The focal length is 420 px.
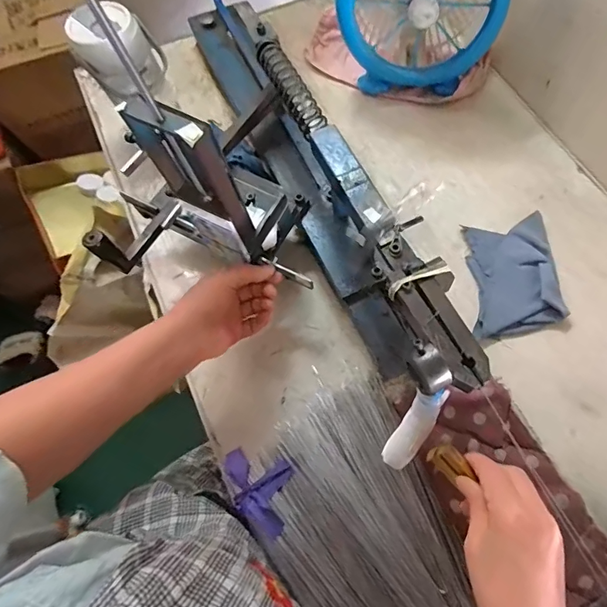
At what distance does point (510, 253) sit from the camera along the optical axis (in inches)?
19.61

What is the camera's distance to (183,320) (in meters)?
0.41

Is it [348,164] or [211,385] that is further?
[211,385]

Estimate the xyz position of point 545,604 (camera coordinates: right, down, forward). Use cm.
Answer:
(15.3, 18.8, 25.1)

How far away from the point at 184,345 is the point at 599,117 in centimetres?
58.0

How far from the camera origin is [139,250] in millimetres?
482

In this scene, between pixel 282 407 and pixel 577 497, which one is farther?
pixel 282 407

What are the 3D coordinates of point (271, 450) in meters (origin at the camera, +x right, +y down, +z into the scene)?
(-0.028, 0.156, 0.474)

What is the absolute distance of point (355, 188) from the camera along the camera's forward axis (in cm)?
38.9

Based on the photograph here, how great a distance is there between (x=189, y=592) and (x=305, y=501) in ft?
0.63

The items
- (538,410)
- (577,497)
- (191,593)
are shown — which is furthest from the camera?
(538,410)

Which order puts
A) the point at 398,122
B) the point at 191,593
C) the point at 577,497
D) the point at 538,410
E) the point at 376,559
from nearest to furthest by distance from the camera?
the point at 191,593
the point at 577,497
the point at 376,559
the point at 538,410
the point at 398,122

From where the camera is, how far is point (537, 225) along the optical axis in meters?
0.51

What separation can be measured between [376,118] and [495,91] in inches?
7.85

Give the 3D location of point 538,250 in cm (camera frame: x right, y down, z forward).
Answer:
(30.2, -6.9, 49.1)

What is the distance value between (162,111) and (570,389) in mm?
483

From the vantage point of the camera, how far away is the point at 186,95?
2.212 ft

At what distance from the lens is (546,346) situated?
465 millimetres

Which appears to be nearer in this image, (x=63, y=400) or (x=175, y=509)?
(x=63, y=400)

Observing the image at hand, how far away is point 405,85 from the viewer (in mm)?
620

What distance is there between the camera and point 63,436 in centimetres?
37.3

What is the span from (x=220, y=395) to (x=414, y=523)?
24.7 centimetres

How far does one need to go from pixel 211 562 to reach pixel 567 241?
0.53 metres
